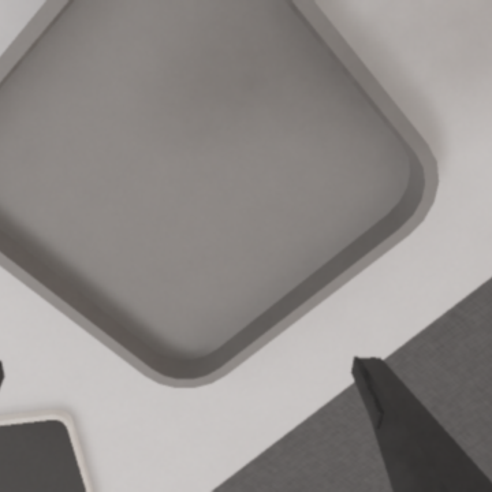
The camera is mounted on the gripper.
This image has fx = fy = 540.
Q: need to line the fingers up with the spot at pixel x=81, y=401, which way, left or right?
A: left
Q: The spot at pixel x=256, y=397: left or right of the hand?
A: right
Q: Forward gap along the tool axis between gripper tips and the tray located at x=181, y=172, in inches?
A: 4.8
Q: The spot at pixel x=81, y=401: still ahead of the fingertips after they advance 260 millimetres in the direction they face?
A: no
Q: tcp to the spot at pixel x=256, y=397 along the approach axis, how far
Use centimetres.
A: 12.0
